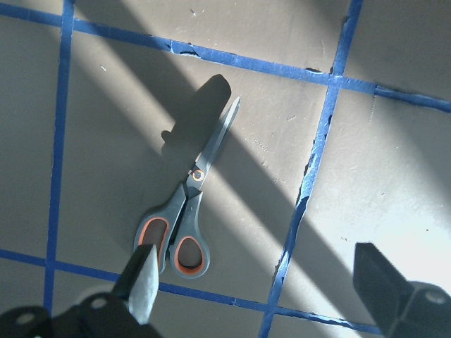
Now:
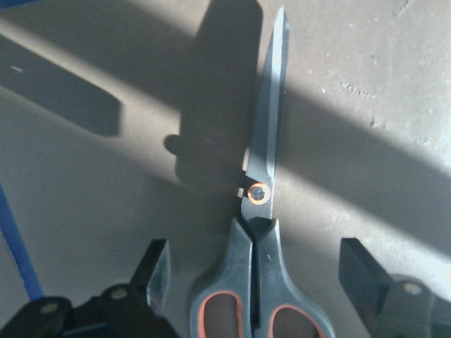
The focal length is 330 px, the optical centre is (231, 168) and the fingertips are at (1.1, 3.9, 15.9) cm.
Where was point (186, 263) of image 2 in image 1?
[148, 197]
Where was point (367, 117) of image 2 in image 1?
[261, 159]
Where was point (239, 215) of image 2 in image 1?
[184, 182]
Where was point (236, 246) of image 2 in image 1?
[177, 197]
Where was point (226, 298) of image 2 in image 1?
[162, 222]
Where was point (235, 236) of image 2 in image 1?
[178, 192]
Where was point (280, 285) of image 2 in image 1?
[191, 225]
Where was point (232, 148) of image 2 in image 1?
[193, 149]
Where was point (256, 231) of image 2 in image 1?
[190, 193]
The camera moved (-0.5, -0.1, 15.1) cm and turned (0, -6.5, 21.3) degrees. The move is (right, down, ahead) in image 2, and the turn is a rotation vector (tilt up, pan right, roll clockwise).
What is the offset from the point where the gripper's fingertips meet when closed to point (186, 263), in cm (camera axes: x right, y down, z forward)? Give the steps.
Same point in image 1: (148, 197)
Lens distortion: small
Corrected for the turn = (148, 197) rotated by (0, 6.5, -21.3) degrees = (202, 217)
Disparity in y = 217 - 263 = -46 px
Pixels from centre = 217 - 168 = 49 px
Depth = (focal length * move down - pixels from centre * move ahead) / disparity = (330 * (-0.1) - 49 * 15.1) / (-46) = (-33 - 739.9) / (-46) = -772.9 / (-46) = 16.8 cm
Right of the camera = (x - centre x) * depth / focal length = (186 - 231) * 16.8 / 330 = -2.3 cm
Down from the camera = (y - centre y) * depth / focal length = (263 - 168) * 16.8 / 330 = 4.8 cm
Offset = (right, down, depth) - fingertips = (-2.3, 4.8, 16.8) - (1.1, 3.9, 15.9) = (-3.4, 0.9, 0.9) cm
Would closing now pinch that exact spot? maybe
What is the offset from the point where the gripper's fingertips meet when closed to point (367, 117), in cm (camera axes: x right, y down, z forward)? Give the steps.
Same point in image 1: (261, 159)
Lens distortion: small
Corrected for the turn = (261, 159) rotated by (0, 6.5, -21.3) degrees = (293, 141)
Disparity in x = 293 - 367 = -74 px
Pixels from centre = 293 - 231 = 62 px
Depth = (focal length * move right - pixels from centre * move ahead) / disparity = (330 * (-0.5) - 62 * 15.1) / (-74) = (-165 - 936.2) / (-74) = -1101.2 / (-74) = 14.9 cm
Right of the camera = (x - centre x) * depth / focal length = (367 - 231) * 14.9 / 330 = 6.1 cm
Down from the camera = (y - centre y) * depth / focal length = (117 - 168) * 14.9 / 330 = -2.3 cm
Offset = (right, down, depth) - fingertips = (6.1, -2.3, 14.9) - (1.1, 3.9, 15.9) = (5.0, -6.2, -1.0) cm
Would closing now pinch that exact spot? no
